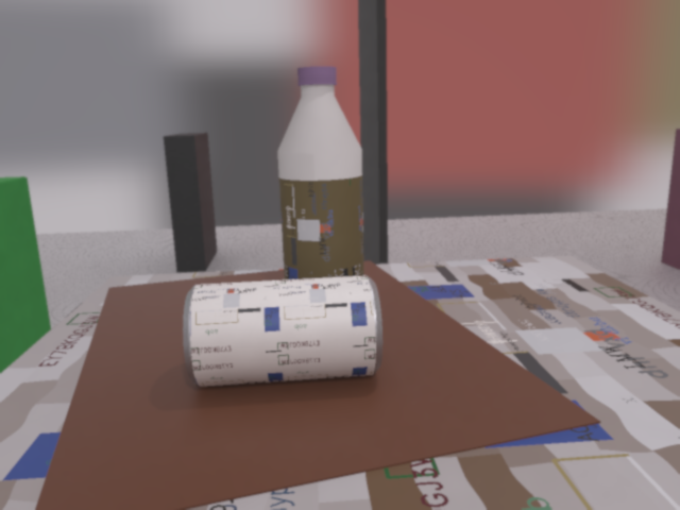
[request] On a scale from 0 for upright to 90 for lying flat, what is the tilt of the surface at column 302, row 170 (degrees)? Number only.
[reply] 0
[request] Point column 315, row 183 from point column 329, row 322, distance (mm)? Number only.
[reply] 126
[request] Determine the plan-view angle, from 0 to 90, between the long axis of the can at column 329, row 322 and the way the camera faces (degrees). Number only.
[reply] 85
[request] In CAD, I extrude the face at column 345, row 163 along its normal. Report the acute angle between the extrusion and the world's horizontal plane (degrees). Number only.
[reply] 0
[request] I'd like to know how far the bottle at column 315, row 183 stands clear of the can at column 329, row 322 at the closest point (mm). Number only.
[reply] 39
